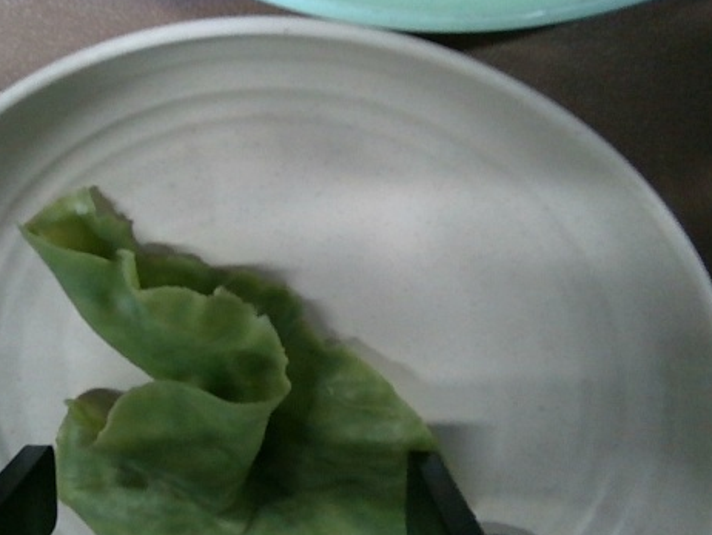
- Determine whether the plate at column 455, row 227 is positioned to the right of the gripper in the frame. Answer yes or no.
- Yes
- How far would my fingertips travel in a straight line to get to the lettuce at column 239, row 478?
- The Euclidean distance from the gripper fingertips to the lettuce is 0.023m.
